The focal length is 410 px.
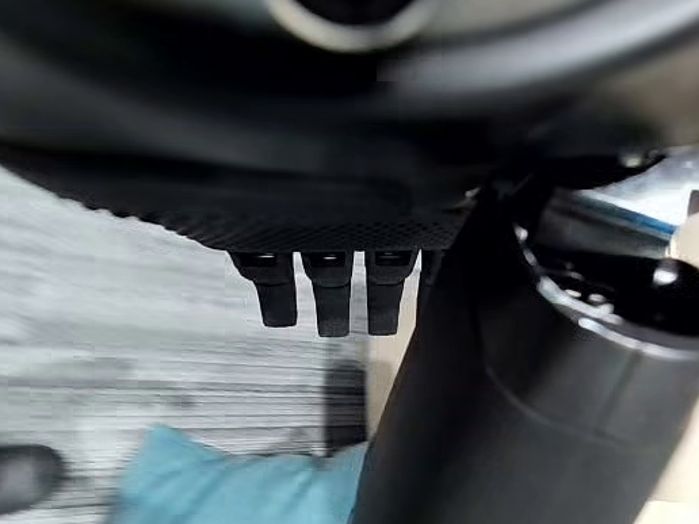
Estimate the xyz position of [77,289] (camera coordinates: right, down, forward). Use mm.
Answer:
(-333, 35, 527)

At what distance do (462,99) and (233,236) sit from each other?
0.174 ft

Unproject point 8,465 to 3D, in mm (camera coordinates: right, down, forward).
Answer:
(-353, 212, 432)

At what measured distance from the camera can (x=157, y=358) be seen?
53.5 centimetres

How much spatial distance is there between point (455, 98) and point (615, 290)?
3.9 centimetres

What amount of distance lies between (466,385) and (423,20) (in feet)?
0.168

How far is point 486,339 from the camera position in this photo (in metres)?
0.062

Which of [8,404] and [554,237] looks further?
[8,404]

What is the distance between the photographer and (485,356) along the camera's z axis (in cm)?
6.2

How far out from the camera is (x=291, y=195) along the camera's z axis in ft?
0.219

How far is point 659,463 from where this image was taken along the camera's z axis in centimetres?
5.9

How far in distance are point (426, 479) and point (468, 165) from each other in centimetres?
5.4

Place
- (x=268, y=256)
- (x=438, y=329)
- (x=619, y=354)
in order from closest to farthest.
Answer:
(x=619, y=354) < (x=438, y=329) < (x=268, y=256)

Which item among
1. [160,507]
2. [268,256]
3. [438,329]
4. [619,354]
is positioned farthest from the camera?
[160,507]

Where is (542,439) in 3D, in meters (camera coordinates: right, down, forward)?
(0.029, 0.026, 0.057)

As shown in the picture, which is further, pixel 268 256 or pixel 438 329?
pixel 268 256

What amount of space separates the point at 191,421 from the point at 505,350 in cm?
55.7

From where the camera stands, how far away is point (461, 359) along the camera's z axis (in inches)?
2.59

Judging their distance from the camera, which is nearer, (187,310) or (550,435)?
(550,435)

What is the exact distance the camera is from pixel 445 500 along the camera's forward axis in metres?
0.067

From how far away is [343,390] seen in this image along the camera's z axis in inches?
24.00

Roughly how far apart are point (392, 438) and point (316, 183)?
52 mm

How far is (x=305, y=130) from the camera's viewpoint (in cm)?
5.8
